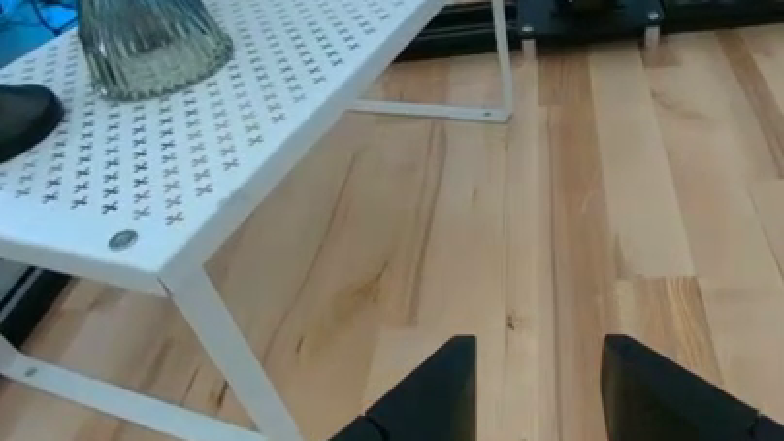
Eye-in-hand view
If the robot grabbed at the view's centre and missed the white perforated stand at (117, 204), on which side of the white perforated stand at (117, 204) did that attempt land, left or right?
right
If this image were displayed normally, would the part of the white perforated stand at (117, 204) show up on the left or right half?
left
